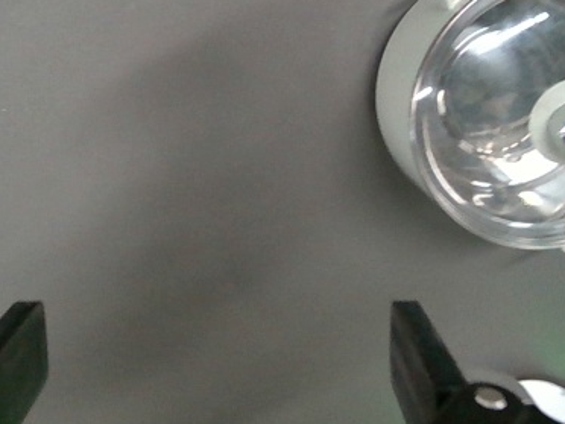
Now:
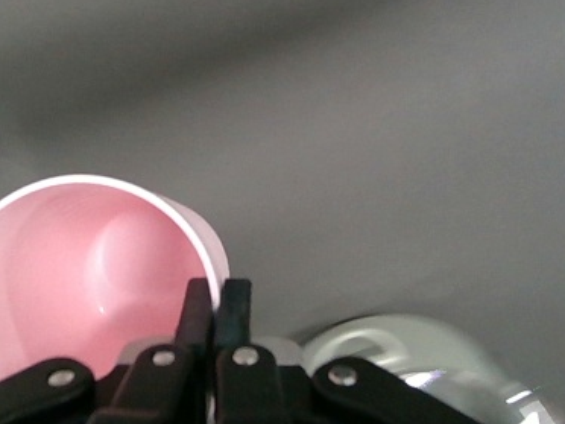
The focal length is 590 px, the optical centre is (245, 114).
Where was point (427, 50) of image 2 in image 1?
out of view
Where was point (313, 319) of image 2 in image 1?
out of view
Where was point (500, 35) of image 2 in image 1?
out of view
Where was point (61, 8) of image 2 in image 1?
out of view
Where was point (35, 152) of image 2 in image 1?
out of view
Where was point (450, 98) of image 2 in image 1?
out of view
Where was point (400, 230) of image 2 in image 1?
out of view
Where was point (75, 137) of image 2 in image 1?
out of view
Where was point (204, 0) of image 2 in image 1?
out of view
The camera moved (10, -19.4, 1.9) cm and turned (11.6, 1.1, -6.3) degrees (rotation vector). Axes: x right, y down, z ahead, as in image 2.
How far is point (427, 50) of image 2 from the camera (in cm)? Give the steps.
Match in image 1: out of view, so can't triangulate
Depth ~ 58.6 cm
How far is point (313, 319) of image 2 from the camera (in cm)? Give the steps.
Match in image 1: out of view, so can't triangulate
Depth ~ 58.6 cm
